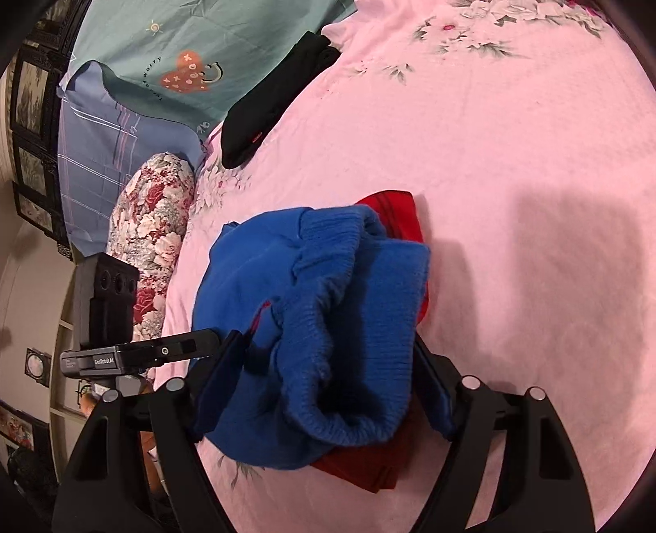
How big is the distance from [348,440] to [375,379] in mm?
24

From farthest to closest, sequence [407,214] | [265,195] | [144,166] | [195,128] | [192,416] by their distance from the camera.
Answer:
[195,128] → [144,166] → [265,195] → [407,214] → [192,416]

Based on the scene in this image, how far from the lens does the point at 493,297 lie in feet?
0.312

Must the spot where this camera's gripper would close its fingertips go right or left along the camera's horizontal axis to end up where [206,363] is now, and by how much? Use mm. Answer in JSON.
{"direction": "left", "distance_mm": 46}

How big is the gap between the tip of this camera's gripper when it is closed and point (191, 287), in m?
0.362

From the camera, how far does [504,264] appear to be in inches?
3.78

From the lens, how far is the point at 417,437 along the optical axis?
9.1 centimetres

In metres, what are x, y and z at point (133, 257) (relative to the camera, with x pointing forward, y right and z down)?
(0.482, -0.462, -0.021)

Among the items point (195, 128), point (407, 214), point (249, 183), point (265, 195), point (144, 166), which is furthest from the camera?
point (195, 128)

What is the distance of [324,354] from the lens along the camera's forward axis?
80 mm

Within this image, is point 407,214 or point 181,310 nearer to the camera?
point 407,214

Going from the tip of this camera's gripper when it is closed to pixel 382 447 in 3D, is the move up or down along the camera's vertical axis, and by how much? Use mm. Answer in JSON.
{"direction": "down", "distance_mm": 45}

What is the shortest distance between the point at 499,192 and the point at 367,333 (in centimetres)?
10.2

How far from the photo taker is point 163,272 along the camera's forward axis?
497 mm

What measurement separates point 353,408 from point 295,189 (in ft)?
0.725

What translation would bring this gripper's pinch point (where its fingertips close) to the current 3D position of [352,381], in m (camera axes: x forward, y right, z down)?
(-0.044, 0.009, 0.005)

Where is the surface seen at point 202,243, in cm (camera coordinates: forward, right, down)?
(42.5, -22.5, -4.2)

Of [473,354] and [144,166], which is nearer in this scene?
[473,354]

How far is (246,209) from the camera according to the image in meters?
0.328

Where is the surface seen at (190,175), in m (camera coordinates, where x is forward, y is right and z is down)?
(0.608, -0.379, -0.258)

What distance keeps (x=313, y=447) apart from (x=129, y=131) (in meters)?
0.874

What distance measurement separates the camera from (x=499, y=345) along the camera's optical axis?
0.085 meters

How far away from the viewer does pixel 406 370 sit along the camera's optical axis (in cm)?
8.0

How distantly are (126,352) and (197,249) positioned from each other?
352mm

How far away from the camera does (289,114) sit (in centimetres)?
32.3

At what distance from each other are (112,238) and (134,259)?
0.355m

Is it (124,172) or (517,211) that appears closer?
(517,211)
